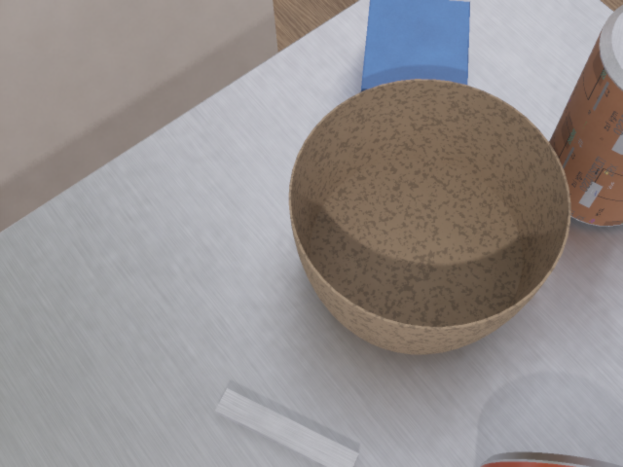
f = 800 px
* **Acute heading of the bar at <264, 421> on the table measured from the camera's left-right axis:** 26 degrees
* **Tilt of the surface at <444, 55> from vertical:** 90 degrees
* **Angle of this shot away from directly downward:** 25 degrees
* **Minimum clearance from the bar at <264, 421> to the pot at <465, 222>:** 0.053 m
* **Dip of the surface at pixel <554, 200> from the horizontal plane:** 87 degrees
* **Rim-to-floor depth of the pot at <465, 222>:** 0.066 m
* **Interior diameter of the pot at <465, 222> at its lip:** 0.132 m
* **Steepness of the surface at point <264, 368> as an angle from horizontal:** 0 degrees
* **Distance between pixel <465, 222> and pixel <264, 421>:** 0.157 m
